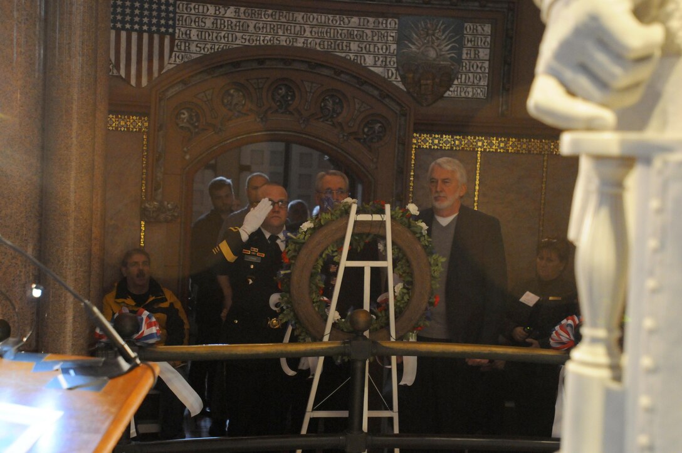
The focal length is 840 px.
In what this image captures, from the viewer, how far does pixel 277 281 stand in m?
5.38

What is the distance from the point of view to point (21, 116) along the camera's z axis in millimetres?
4531

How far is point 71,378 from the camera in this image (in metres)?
2.25

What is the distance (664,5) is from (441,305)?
182 inches

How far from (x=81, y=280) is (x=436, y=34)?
13.2 ft

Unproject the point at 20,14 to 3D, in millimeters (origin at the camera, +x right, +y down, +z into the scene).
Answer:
(-1703, -1131, 4453)

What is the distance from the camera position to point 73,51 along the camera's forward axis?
4.81 meters

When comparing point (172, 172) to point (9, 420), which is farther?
point (172, 172)

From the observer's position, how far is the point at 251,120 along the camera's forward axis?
7.45 m

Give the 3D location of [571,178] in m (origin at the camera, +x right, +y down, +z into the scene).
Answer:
(2.10, -0.43, 7.60)

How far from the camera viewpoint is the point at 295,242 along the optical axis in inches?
201

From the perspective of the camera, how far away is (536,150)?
7.59 meters

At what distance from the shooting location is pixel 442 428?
5.47 m

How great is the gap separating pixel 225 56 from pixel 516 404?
12.6 feet

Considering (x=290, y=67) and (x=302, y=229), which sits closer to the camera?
(x=302, y=229)

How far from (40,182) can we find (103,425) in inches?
124

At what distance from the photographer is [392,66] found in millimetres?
7496

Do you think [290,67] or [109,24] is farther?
[290,67]

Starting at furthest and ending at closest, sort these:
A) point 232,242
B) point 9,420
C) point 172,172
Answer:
point 172,172 → point 232,242 → point 9,420

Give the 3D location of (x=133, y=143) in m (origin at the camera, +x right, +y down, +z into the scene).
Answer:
(-1.79, -0.72, 7.21)

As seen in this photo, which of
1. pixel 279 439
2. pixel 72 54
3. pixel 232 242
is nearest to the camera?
pixel 279 439

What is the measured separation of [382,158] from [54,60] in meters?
3.46

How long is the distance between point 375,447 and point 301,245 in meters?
2.06
